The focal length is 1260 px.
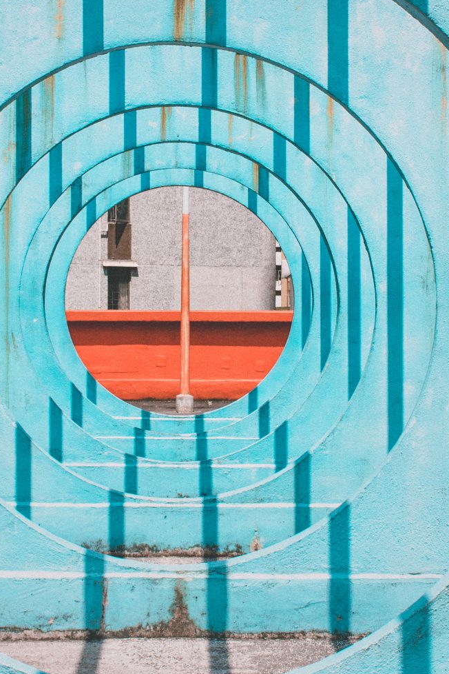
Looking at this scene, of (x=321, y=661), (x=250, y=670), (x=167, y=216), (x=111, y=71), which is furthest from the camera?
(x=167, y=216)

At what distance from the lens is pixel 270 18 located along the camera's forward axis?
6903mm

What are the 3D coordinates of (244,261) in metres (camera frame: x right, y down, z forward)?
(0.48, -1.85, 30.86)

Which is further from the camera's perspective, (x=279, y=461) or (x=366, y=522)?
(x=279, y=461)

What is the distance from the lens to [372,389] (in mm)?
8814

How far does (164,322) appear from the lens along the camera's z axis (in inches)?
962

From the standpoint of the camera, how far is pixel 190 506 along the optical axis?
9.59 m

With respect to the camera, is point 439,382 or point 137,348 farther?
point 137,348

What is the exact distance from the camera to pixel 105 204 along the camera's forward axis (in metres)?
13.8

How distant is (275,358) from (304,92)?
16.5 metres

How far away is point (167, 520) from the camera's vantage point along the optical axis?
960 cm

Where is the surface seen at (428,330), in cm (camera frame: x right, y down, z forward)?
(134, -4, 832)

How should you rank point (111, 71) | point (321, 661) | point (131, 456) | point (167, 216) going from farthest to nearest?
1. point (167, 216)
2. point (131, 456)
3. point (111, 71)
4. point (321, 661)

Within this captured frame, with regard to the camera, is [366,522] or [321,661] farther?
[366,522]

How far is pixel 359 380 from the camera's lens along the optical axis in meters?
9.98

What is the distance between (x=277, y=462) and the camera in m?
11.1

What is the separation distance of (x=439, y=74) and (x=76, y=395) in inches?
252

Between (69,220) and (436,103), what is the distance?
511cm

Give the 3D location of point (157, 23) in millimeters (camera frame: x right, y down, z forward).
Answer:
(-366, -1704, 6807)

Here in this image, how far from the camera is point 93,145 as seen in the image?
10355 mm

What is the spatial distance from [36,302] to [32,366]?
26.2 inches

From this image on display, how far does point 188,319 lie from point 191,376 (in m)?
1.65

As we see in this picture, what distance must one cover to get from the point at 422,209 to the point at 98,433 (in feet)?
22.7
